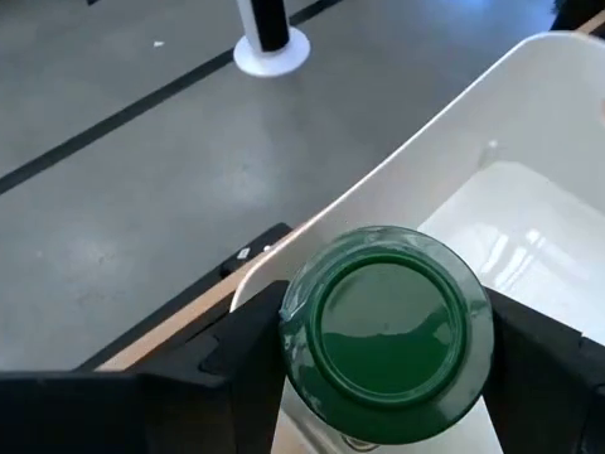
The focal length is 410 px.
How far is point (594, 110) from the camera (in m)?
0.19
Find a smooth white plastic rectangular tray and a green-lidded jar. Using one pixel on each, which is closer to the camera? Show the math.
Smooth white plastic rectangular tray: at (582, 221), depth ≈ 21.5 cm
Green-lidded jar: at (386, 329), depth ≈ 8.1 cm
Compare the depths: 8.1 < 21.5
Closer: green-lidded jar
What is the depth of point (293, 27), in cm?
157.2
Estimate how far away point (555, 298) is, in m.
0.20
